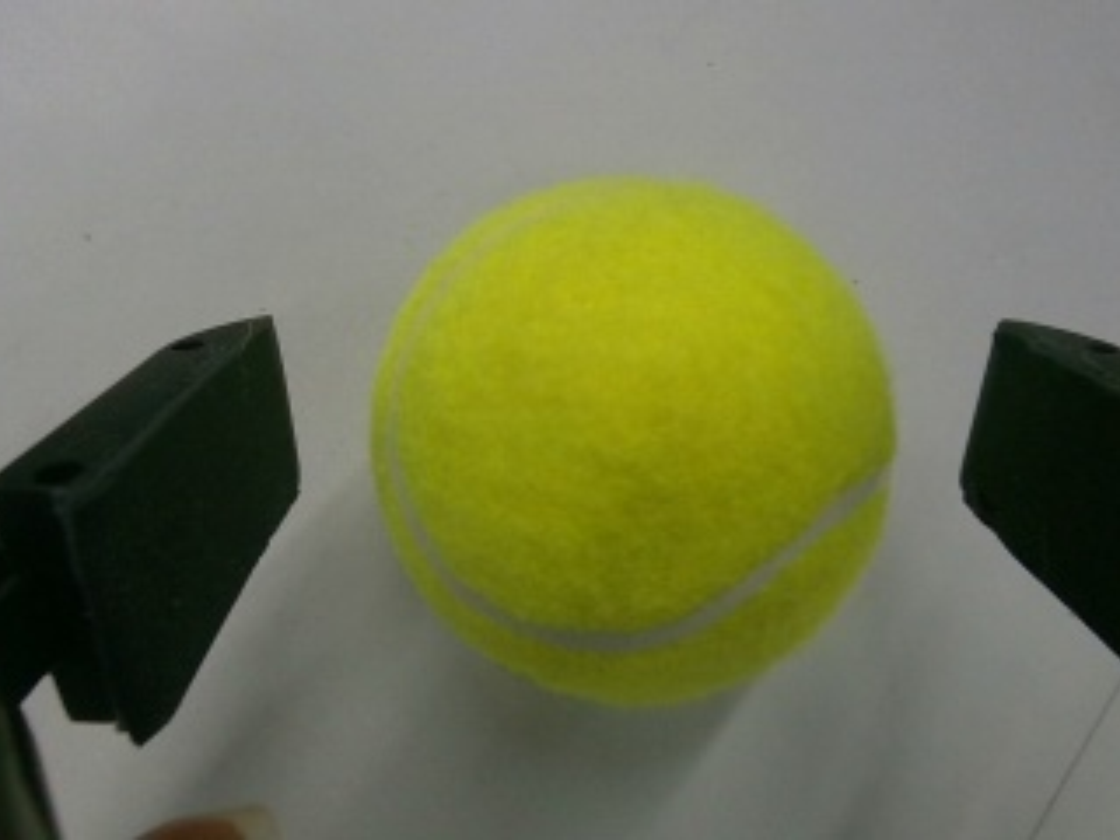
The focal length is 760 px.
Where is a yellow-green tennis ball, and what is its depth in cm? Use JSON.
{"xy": [635, 425], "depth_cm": 6.9}
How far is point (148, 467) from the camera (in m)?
0.068
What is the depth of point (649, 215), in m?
0.077
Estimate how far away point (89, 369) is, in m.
0.126
